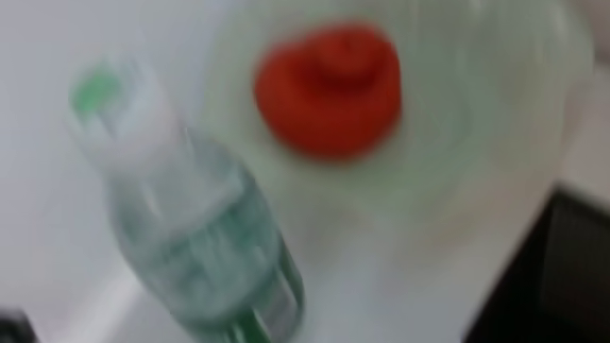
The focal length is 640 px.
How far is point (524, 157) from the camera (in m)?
0.389
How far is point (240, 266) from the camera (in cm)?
25.5
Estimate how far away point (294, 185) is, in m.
0.406
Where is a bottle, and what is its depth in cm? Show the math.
Location: (192, 237)
Edges: (119, 245), (250, 173)
Apparent size = √((250 − 119)² + (245 − 173)²) = 149 px
True size ≈ 5.6 cm
Depth = focal length × true size ÷ apparent size = 640 × 5.6 ÷ 149 = 24.1 cm
